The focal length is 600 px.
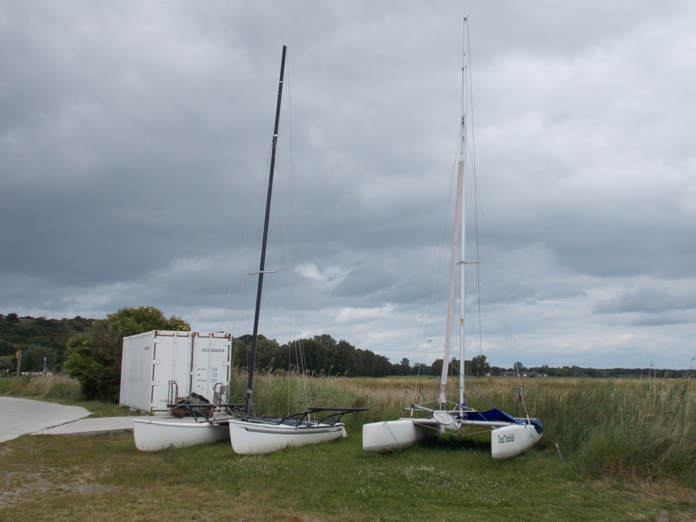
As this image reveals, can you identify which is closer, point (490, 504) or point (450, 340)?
point (490, 504)

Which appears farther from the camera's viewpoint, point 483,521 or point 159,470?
point 159,470

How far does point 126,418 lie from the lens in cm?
1822

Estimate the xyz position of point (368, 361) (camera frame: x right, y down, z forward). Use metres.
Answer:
(1.78, 8.63, 51.91)

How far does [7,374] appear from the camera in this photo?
58188mm

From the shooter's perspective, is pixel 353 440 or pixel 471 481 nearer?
pixel 471 481

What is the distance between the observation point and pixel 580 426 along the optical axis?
12.1 metres

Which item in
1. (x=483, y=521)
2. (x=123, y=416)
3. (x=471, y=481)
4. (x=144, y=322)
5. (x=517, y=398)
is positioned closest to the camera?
(x=483, y=521)

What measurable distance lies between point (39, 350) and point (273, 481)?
66435 millimetres

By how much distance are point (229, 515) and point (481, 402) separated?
10017 mm

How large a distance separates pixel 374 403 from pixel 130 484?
926 cm

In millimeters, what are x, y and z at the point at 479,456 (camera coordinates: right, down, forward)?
(2528, 3756, 11578)

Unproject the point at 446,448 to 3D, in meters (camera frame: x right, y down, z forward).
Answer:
(2.07, 3.95, 12.66)

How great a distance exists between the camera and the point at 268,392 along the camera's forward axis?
18594mm

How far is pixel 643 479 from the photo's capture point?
9297mm

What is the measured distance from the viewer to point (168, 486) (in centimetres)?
889

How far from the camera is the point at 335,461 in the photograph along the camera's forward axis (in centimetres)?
1120

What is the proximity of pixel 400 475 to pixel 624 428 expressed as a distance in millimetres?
3955

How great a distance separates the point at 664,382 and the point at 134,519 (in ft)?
32.7

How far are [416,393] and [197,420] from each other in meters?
6.35

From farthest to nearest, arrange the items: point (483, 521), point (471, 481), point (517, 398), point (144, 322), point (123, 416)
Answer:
point (144, 322), point (123, 416), point (517, 398), point (471, 481), point (483, 521)

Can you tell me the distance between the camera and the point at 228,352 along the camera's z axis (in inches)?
723

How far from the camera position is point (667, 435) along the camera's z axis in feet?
32.2
